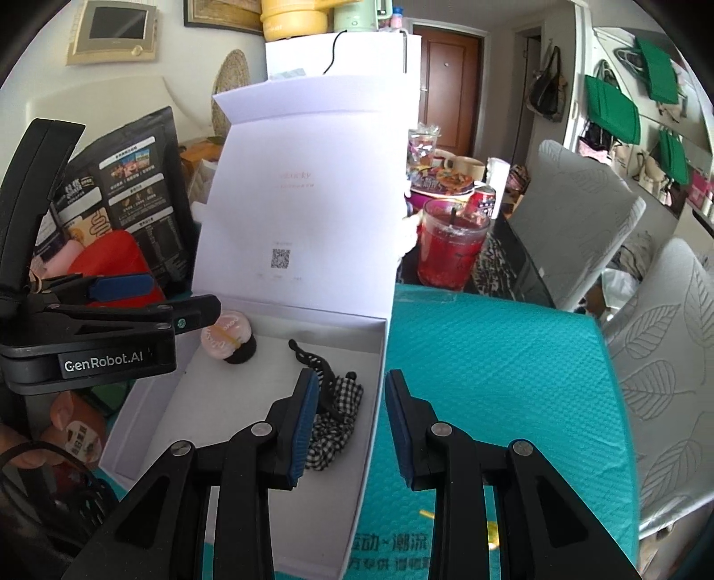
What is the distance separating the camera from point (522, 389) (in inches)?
9.49

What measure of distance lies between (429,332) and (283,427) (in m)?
0.25

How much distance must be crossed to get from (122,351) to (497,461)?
5.21 inches

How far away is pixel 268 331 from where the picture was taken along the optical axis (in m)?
0.29

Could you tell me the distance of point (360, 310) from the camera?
0.25m

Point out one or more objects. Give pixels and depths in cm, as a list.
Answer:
- teal mat (491, 357): 27.1 cm
- checked fabric scrunchie (337, 415): 20.6 cm

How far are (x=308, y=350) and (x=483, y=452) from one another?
0.770 feet

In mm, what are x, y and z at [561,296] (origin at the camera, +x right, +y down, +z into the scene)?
(506, -21, 518)

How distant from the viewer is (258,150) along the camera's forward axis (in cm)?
26.8

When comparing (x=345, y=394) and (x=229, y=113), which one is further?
(x=229, y=113)

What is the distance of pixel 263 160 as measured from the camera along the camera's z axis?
26.6 cm

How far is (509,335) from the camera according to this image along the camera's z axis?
0.931 ft

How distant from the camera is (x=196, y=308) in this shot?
13.5cm

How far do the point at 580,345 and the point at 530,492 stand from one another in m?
0.33

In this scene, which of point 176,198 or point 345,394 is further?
point 176,198

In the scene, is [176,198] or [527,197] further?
[527,197]

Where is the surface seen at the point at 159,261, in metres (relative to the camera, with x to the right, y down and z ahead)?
(-0.265, -0.060, 0.311)

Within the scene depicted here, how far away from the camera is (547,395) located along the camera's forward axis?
230 mm
